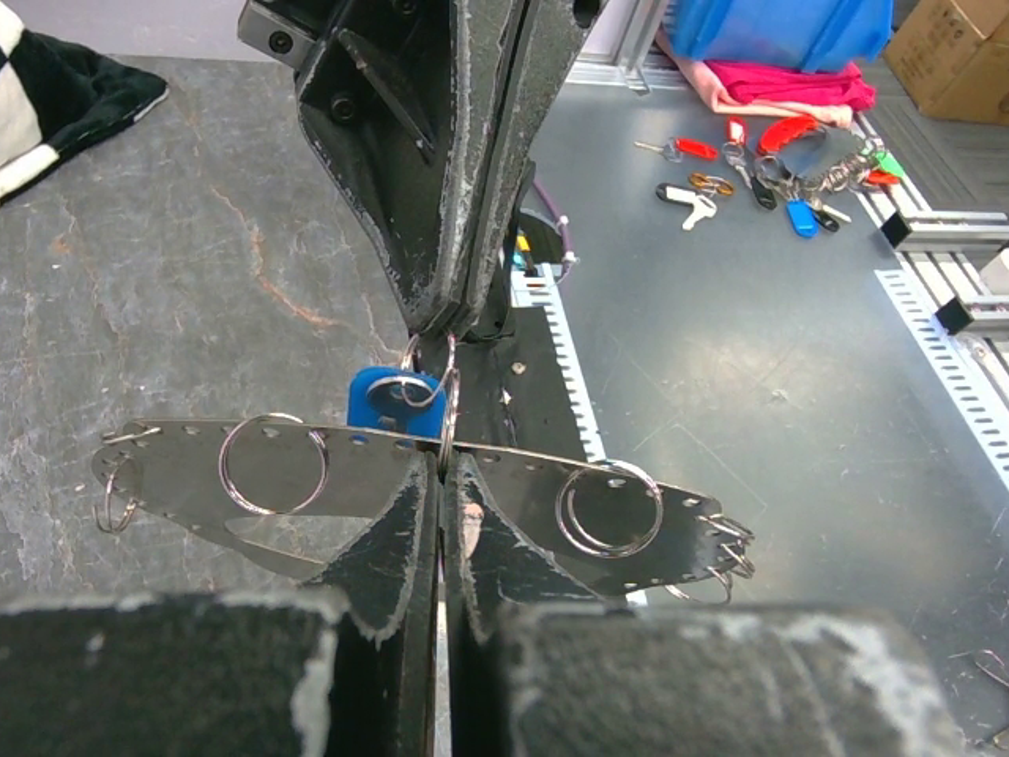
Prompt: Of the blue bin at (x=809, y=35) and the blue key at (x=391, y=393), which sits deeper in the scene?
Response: the blue bin

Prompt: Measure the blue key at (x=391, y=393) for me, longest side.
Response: 24 mm

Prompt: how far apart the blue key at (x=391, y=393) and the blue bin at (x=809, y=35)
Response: 826 mm

